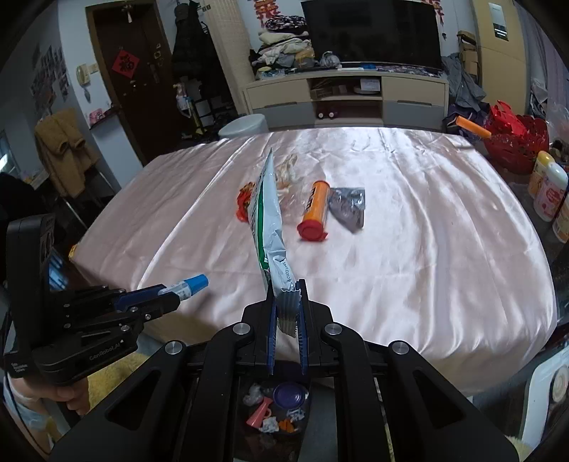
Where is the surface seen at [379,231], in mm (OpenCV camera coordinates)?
(119, -3, 254)

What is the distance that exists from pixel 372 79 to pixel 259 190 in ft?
4.990

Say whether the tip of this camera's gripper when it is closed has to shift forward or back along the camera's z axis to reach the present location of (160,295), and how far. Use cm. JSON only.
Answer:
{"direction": "forward", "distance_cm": 3.8}

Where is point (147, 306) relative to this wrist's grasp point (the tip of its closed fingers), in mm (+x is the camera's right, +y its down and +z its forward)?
(-115, 25, 20)

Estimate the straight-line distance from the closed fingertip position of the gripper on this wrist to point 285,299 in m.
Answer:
0.031

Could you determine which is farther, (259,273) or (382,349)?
(259,273)

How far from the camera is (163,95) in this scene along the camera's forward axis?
1.811 meters

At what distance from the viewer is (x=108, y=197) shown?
1465mm

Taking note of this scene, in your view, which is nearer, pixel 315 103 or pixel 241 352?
pixel 241 352

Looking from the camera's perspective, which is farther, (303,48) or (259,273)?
(303,48)

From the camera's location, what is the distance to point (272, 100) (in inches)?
55.02

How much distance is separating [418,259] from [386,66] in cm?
168.6

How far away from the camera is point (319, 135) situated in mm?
501

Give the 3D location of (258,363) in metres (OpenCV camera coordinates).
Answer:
(-0.009, 0.044, 0.065)

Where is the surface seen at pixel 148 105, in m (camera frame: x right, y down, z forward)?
(-1.443, -1.372, 1.709)

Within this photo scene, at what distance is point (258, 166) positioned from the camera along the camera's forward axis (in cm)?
43.7

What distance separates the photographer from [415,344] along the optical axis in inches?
5.98

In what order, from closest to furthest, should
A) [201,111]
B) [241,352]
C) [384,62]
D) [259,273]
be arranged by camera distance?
[241,352] → [259,273] → [384,62] → [201,111]

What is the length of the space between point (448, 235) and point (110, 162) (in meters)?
2.014

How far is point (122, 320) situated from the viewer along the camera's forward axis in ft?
0.381

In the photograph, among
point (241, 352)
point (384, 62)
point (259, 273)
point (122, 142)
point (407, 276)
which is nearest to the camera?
point (241, 352)

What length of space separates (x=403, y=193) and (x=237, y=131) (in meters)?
1.175

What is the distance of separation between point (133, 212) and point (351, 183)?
19.50 inches

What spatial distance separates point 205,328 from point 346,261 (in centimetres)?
18.2

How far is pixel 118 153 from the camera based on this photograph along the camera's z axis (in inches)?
52.72

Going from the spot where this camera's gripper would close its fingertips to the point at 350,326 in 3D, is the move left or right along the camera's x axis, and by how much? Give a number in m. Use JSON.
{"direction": "right", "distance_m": 0.060}

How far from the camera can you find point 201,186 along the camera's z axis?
0.433 m
